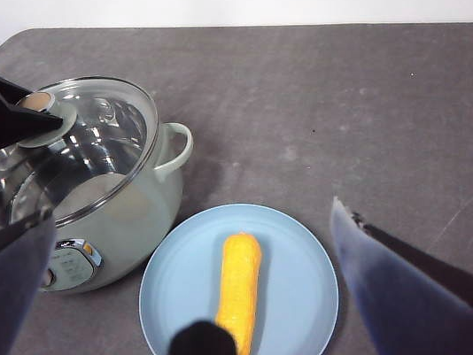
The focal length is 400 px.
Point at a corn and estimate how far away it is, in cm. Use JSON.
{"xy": [241, 248], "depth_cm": 41.1}
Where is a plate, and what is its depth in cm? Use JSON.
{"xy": [298, 292], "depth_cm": 40.1}
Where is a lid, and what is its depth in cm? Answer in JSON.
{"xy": [66, 171], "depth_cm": 51.9}
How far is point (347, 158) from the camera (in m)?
0.513
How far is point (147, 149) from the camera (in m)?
0.407
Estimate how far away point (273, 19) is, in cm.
77.4
